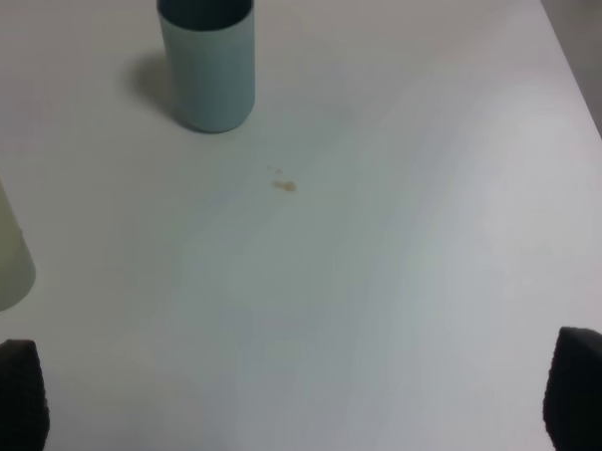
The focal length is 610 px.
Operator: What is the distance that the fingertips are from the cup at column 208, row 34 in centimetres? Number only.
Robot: 34.2
